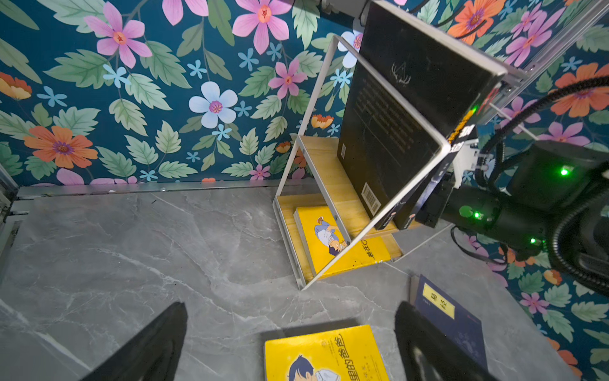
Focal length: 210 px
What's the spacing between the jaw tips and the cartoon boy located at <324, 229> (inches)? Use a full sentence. The distance separating the cartoon boy located at <324, 229> from the fingertips is 15.5 in.
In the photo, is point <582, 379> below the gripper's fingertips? Yep.
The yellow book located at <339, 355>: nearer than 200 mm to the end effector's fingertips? nope
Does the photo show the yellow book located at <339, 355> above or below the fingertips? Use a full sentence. In the photo, the yellow book located at <339, 355> is below the fingertips.
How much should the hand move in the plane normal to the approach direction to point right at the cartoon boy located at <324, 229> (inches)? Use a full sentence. In gripper coordinates, pointing the fingers straight at the cartoon boy located at <324, 229> calls for a shift of 3.0 in to the right and 7.7 in down.
